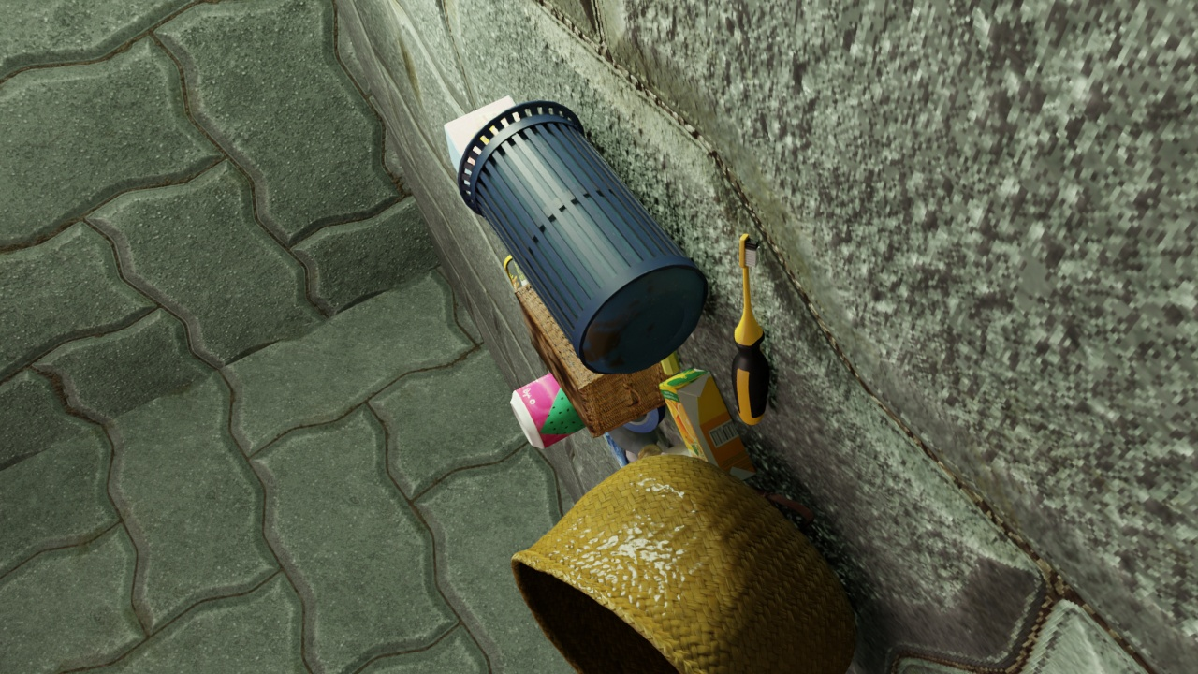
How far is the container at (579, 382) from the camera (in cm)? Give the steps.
Endpoints: (525, 284), (619, 427)
Physical span ≈ 20.4 cm
Span in the image = √((619 - 525)² + (427 - 284)²) = 171 px
Focal length ≈ 860 px
Depth = focal length × physical span / span in the image = 860 × 20.4 / 171 = 102.6 cm
